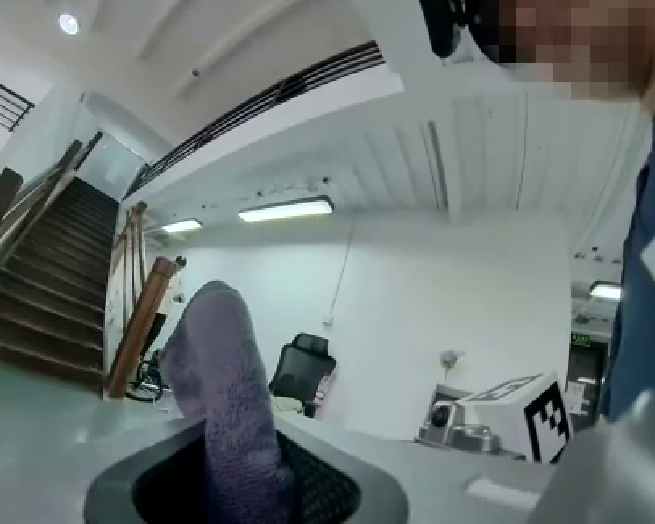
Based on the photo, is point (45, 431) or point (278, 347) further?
point (278, 347)

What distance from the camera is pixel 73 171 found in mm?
3127

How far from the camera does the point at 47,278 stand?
1.36 metres

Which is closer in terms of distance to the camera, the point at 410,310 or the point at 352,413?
the point at 352,413

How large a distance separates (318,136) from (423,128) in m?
0.75

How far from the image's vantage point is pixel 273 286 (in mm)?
2774

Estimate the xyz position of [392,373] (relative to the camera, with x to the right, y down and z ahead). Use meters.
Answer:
(0.546, 0.846, 1.849)

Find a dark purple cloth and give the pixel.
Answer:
[237, 436]

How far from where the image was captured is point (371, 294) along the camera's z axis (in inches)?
89.12

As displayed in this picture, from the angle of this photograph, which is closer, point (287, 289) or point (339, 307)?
point (339, 307)

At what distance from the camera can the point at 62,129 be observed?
4.469 ft

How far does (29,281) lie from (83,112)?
211.0cm

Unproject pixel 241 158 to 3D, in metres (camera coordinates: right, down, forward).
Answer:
(-0.720, -0.949, 2.034)

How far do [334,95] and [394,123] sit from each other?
0.46 m

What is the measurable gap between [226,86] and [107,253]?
4.45 metres

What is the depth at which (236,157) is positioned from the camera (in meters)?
2.02

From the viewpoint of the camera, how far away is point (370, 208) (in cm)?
273.7

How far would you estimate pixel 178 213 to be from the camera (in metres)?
3.77
